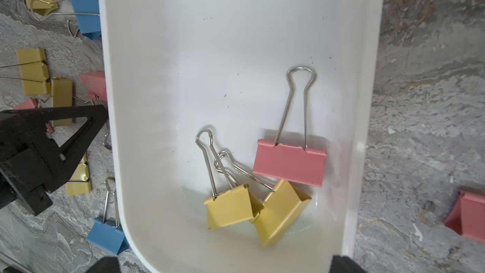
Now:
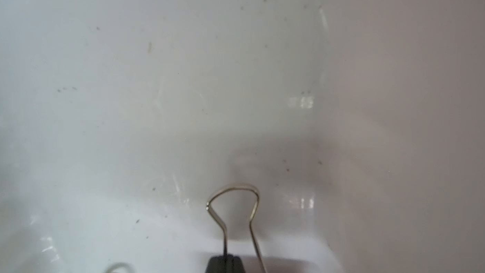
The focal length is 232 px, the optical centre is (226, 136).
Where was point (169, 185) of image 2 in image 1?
[247, 71]
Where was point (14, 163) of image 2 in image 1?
[176, 54]
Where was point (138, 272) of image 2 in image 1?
[218, 132]
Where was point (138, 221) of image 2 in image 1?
[225, 95]
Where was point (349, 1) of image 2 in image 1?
out of view
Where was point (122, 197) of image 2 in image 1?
[221, 78]
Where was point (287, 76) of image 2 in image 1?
[315, 9]
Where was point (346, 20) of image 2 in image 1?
out of view
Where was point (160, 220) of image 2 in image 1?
[238, 95]
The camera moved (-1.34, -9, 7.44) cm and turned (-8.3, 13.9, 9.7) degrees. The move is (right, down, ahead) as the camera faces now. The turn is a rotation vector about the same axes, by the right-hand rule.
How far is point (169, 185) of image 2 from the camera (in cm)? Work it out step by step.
In image 1: (247, 71)
Lens distortion: small
Corrected for the turn = (247, 71) rotated by (8.3, -13.9, -9.7) degrees = (175, 34)
Shift in y = 34 - 185 = -151 px
Pixels from centre = 34 - 136 = -102 px
Depth = (focal length * move down - pixels from centre * move ahead) / shift = (232 * (-9) - (-102) * 7.44) / (-151) = (-2088 - (-758.88)) / (-151) = -1329.12 / (-151) = 8.8 cm
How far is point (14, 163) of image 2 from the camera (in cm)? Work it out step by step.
In image 1: (176, 54)
Lens distortion: small, but non-square pixels can throw off triangulation
Depth by eye ~ 9.4 cm
